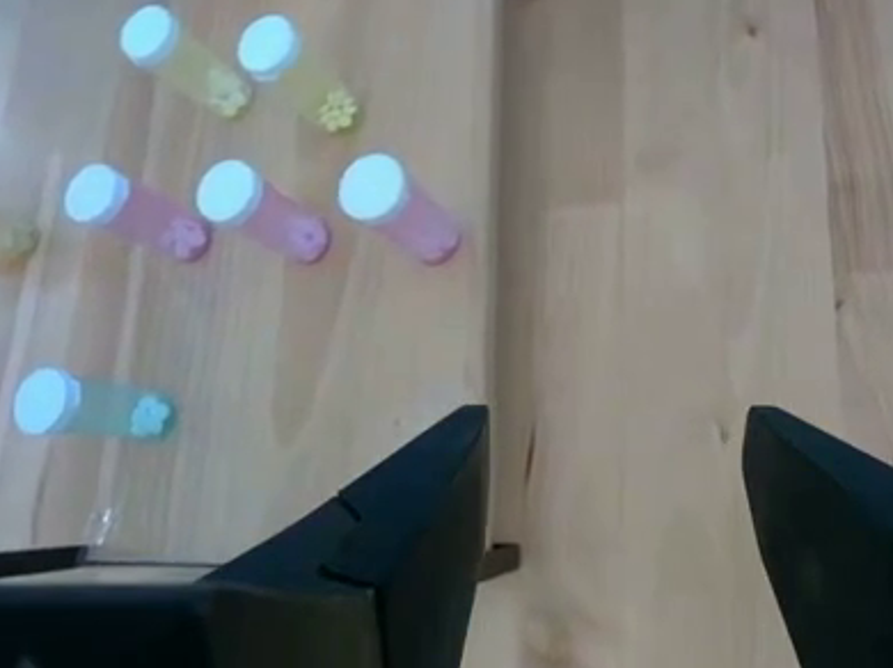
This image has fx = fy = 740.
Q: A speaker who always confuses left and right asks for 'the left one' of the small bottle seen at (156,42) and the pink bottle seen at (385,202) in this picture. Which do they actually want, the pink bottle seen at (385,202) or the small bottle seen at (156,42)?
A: the pink bottle
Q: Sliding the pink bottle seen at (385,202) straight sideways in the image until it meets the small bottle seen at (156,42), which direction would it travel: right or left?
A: left
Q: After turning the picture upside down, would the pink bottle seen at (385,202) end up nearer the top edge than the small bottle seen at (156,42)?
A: yes
